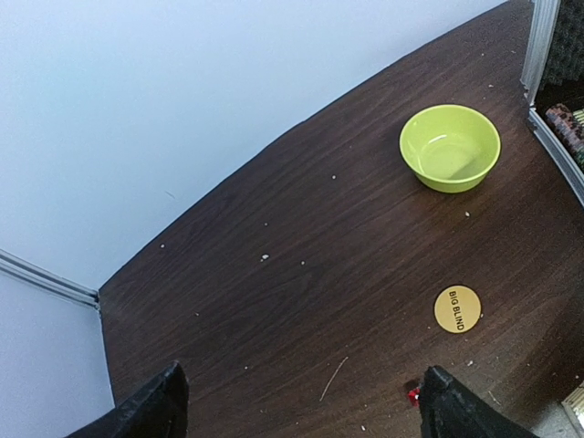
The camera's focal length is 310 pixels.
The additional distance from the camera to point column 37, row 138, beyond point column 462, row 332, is 4.2 cm.
